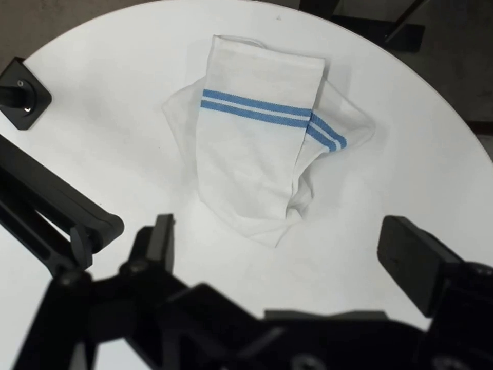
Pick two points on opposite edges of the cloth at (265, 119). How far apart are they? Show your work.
True size: about 24.2 cm
Endpoints: (200, 199), (316, 57)
Apparent size = sqrt((316 - 200)^2 + (199 - 57)^2) = 183 px
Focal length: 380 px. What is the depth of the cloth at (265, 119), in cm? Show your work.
Depth = focal length * true size / apparent size = 380 * 24.2 / 183 = 50.3 cm
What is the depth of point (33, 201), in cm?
33.9
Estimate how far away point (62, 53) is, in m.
0.556
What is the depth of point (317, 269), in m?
0.516
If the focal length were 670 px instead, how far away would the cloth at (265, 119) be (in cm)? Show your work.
Depth = focal length * true size / apparent size = 670 * 24.2 / 183 = 88.6 cm
